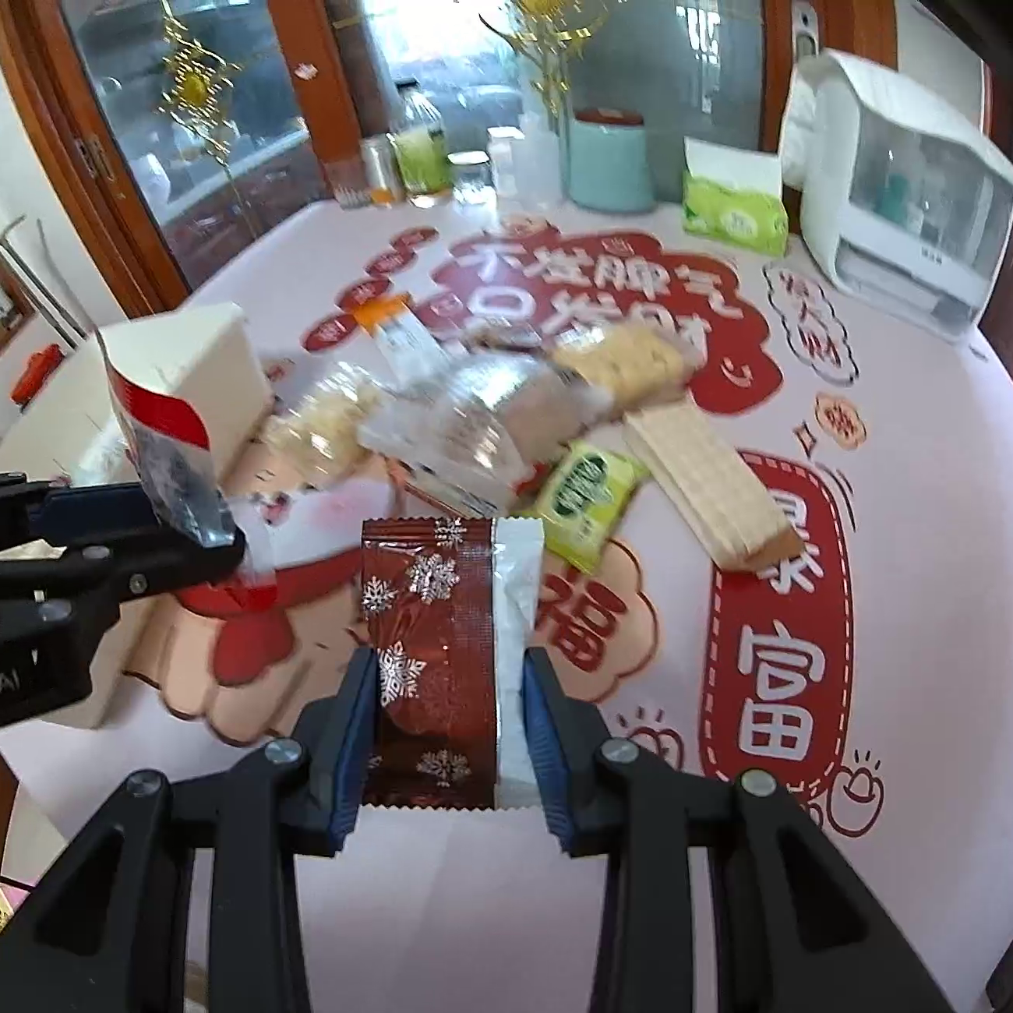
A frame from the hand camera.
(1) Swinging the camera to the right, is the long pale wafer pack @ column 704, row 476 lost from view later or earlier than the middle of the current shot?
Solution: later
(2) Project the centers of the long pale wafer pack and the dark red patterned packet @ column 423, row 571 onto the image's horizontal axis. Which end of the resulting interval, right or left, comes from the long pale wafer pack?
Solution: right
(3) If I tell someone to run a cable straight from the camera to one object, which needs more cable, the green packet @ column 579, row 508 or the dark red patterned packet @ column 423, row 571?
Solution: the green packet
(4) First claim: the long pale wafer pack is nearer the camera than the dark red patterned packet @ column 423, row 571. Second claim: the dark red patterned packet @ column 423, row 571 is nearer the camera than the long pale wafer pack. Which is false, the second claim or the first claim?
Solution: the first claim
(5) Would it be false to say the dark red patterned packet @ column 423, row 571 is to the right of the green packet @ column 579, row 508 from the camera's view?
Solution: yes
